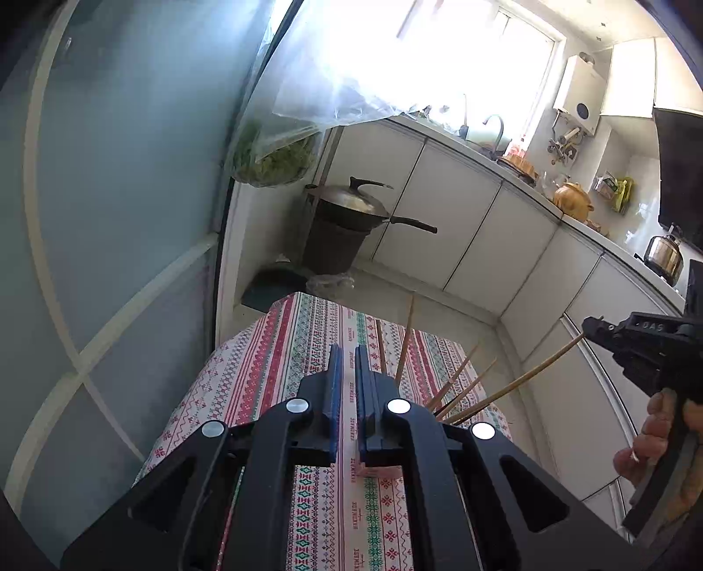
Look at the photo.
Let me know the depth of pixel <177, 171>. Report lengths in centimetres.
Depth: 20.4 centimetres.
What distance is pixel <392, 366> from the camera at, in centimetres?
52.5 centimetres, roughly.
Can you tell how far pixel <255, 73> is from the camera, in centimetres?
Roughly 23.3 centimetres.
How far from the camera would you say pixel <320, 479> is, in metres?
Estimated at 0.296 metres.
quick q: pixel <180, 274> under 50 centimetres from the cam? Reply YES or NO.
YES
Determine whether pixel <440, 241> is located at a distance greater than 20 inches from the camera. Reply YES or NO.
YES
